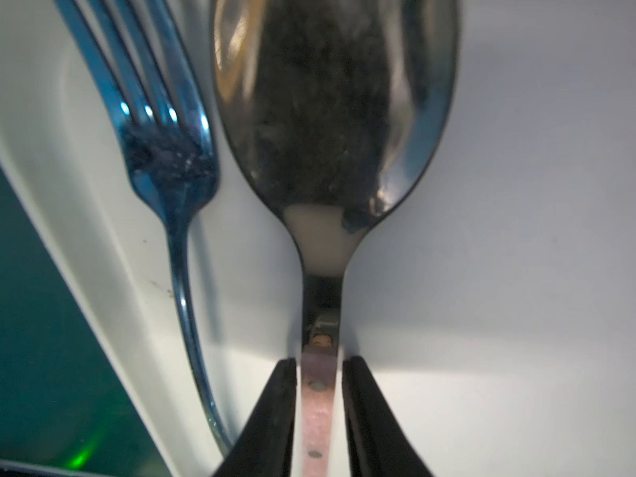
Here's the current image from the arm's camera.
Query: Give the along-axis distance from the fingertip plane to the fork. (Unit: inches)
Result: Approximately 0.2 in.
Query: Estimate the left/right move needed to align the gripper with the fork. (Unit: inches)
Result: 1.6 in left.
